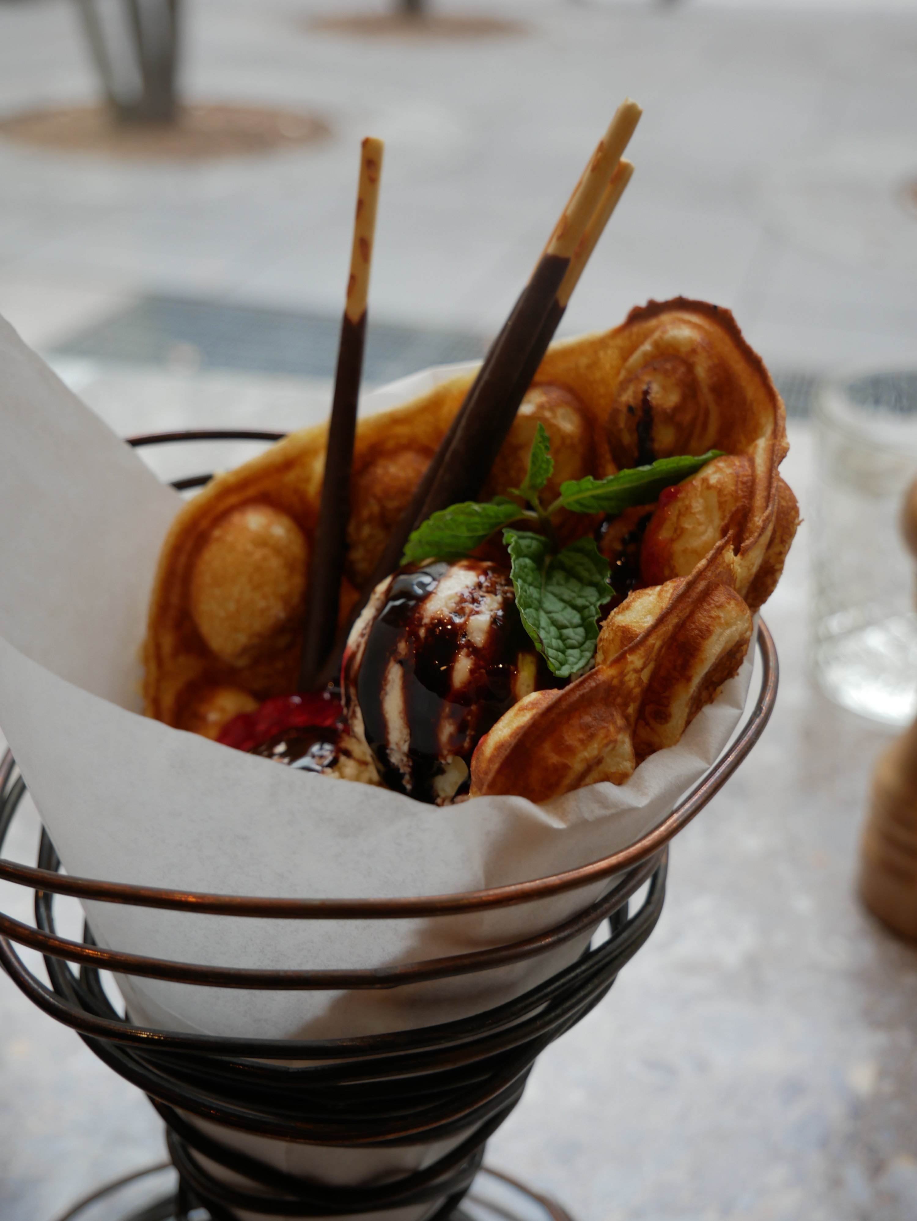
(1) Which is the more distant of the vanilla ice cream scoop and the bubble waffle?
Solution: bubble waffle
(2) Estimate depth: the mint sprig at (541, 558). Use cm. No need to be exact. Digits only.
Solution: 35
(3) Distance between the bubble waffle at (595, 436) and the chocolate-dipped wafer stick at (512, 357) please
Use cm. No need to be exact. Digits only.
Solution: 4
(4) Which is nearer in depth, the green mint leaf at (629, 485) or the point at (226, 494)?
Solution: green mint leaf at (629, 485)
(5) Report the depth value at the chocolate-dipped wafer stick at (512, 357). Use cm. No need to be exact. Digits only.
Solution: 36
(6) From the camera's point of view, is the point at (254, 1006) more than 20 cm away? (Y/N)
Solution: Y
